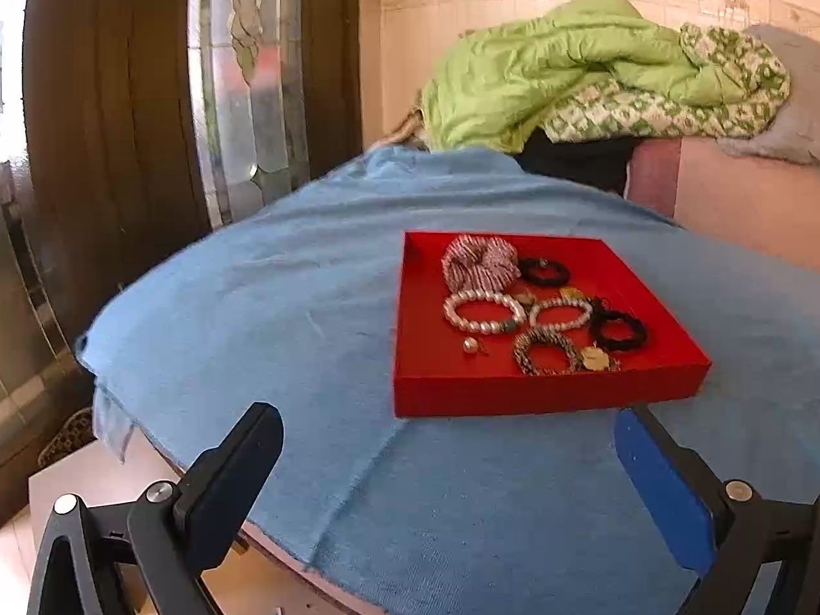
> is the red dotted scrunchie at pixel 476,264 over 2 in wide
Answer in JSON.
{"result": true}
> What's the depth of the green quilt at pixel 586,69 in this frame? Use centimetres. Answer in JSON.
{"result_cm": 73.0}
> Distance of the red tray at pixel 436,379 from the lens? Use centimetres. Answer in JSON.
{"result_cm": 23.3}
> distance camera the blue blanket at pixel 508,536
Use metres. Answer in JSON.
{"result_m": 0.181}
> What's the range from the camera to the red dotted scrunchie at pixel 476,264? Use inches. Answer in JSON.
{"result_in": 15.7}
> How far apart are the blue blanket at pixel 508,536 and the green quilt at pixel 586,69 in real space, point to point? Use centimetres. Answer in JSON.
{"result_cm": 86.8}
